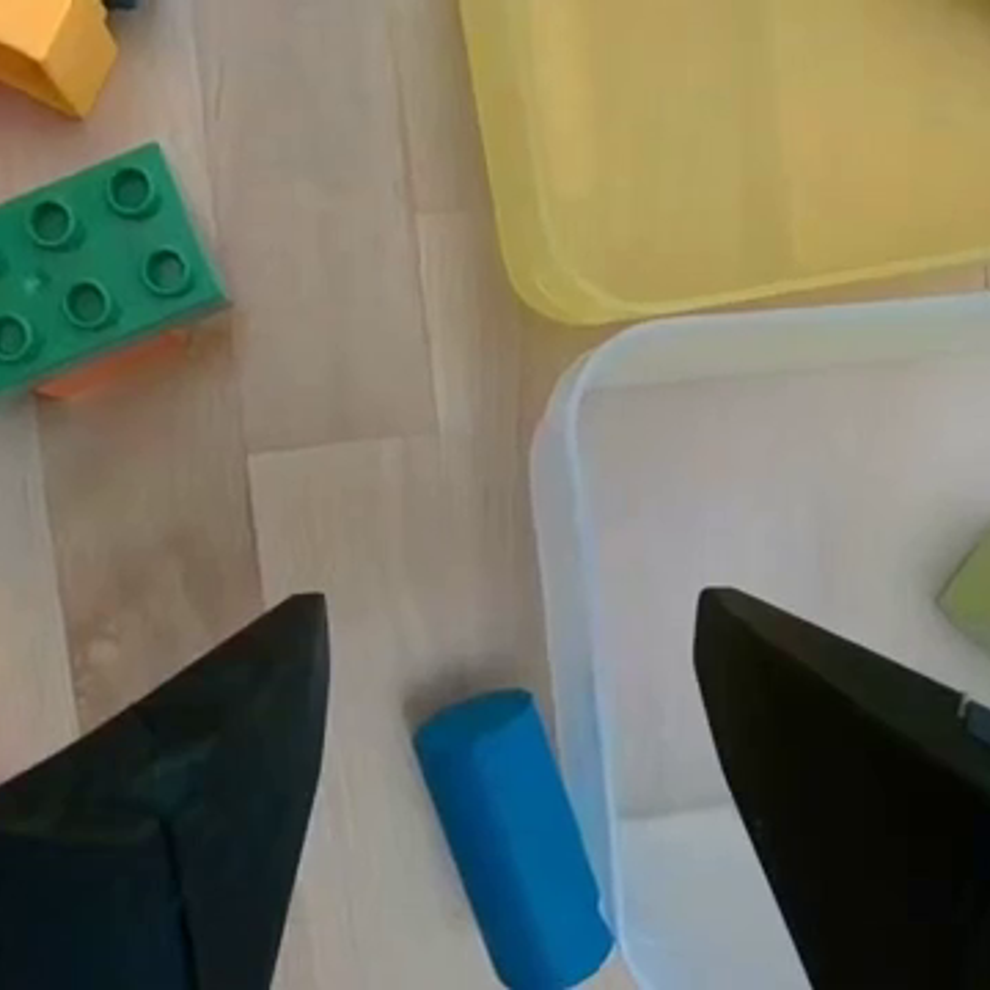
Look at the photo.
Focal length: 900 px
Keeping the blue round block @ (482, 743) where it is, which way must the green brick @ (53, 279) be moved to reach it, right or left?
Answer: right
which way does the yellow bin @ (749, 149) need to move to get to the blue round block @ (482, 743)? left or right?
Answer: left
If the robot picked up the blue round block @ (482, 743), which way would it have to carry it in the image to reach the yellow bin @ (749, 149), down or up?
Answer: up
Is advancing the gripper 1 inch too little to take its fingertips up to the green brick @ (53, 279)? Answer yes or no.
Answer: yes
